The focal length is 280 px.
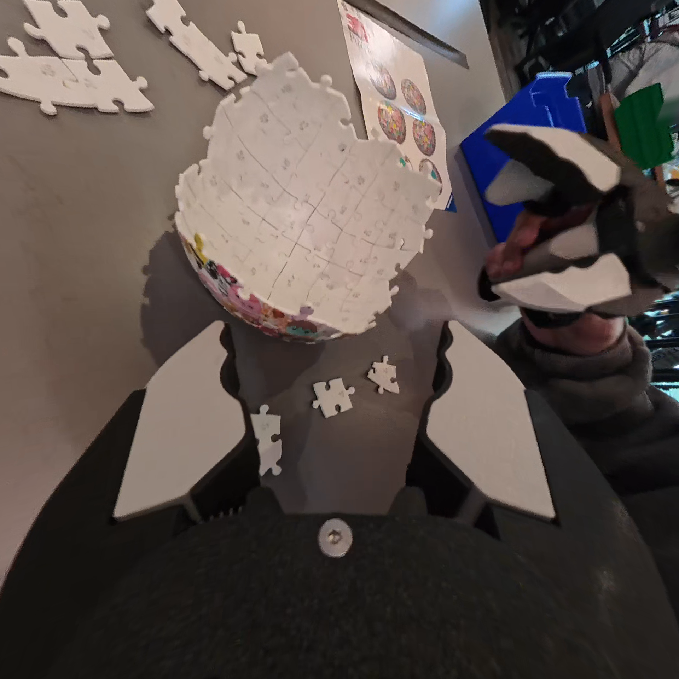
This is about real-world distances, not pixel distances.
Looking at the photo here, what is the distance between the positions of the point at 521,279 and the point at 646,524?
1.018 feet

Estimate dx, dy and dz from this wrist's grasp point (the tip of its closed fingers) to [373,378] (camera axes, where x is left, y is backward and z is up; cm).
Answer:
(-3.1, -10.7, -4.4)

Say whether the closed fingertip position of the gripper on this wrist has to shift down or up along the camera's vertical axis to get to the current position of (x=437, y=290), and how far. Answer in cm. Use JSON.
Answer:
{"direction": "up", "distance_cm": 4.8}

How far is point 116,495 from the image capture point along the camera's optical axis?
0.192ft

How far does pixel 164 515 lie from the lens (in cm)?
5.6

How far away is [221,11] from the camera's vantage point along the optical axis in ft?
0.688

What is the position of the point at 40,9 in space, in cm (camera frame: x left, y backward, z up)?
(15.3, -14.5, 16.8)

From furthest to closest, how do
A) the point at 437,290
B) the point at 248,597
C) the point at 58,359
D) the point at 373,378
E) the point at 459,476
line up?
the point at 437,290
the point at 373,378
the point at 58,359
the point at 459,476
the point at 248,597

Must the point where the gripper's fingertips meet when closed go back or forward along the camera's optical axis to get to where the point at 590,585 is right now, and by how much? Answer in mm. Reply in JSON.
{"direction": "back", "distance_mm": 96}

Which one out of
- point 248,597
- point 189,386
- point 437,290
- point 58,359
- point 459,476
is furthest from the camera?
point 437,290

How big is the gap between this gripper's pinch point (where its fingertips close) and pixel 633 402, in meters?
0.341

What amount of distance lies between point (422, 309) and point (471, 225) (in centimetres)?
18.6

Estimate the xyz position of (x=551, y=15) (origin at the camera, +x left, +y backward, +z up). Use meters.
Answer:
(-1.903, -2.561, 2.914)

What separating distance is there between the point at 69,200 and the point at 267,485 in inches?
7.59

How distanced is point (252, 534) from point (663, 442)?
0.435 m

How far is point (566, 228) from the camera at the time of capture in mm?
209

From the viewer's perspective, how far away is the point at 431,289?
0.323m

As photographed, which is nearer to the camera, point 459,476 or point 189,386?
point 459,476

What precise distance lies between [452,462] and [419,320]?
25.0 cm

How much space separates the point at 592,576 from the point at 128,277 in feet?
0.671

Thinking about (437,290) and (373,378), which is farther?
(437,290)

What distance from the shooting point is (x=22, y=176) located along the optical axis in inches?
5.33

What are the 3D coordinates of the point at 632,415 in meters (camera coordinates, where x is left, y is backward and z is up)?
(-0.307, -0.298, -0.079)

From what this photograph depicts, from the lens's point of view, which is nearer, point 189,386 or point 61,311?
point 189,386

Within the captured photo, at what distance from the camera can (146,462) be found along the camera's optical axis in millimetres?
65

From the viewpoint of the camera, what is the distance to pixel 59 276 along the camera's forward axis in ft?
0.455

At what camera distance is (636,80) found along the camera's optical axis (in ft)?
4.537
